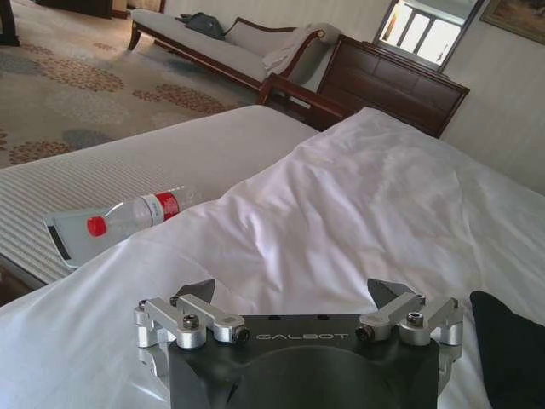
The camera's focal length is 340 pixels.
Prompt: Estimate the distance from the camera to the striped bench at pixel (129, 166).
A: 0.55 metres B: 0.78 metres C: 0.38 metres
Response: B: 0.78 metres

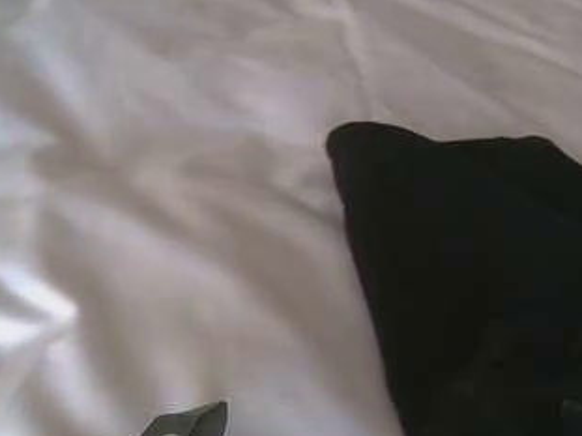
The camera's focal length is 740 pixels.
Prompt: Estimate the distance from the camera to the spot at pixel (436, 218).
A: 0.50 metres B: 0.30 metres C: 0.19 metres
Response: B: 0.30 metres

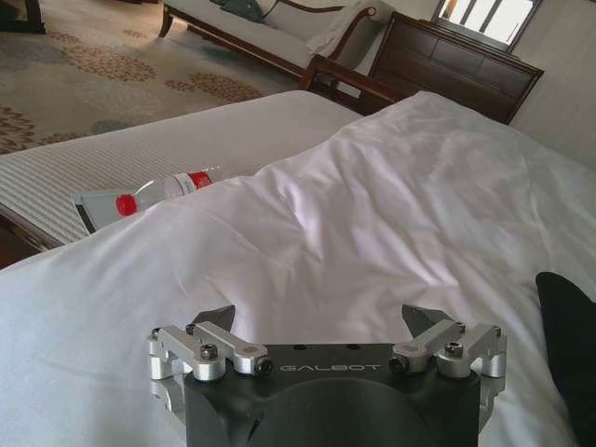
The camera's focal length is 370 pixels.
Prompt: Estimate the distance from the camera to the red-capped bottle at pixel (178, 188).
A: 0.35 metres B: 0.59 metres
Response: B: 0.59 metres

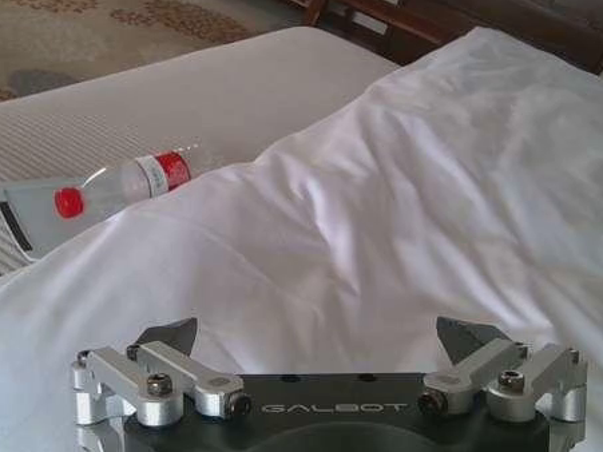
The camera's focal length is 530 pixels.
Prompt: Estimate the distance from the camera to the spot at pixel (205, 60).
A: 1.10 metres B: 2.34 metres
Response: A: 1.10 metres

